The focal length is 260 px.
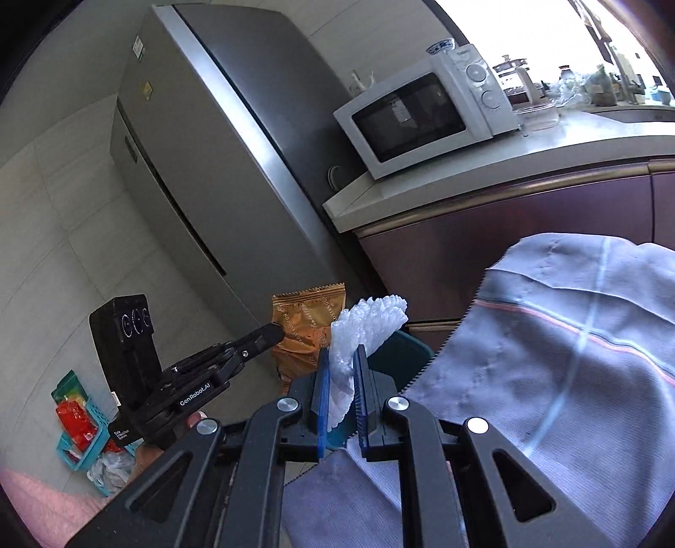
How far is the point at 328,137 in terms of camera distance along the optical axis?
0.68 metres

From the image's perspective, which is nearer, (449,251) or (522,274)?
(522,274)

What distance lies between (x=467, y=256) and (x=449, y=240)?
53 mm

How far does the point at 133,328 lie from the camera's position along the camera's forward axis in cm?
14.5

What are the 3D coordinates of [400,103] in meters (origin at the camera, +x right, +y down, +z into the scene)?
(0.154, -0.478, 0.516)

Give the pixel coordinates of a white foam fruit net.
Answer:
(363,329)

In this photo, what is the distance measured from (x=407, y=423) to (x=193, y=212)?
35.63 inches

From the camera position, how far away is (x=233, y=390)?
129.6 cm

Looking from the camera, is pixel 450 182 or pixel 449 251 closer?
pixel 450 182

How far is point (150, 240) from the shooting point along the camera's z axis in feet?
3.37

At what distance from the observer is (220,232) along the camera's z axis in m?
0.73

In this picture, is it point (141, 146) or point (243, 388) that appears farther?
point (243, 388)

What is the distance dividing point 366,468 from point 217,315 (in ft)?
4.12

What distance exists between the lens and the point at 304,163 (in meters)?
0.60

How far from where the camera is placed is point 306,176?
59.8 centimetres

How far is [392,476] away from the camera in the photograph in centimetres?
15.9

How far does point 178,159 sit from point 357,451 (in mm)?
855

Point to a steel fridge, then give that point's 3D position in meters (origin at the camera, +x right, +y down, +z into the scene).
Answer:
(203, 160), at (-0.370, -0.357, 0.567)

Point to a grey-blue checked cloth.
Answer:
(570,358)

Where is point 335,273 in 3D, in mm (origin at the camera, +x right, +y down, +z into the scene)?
(-10, -45, 632)
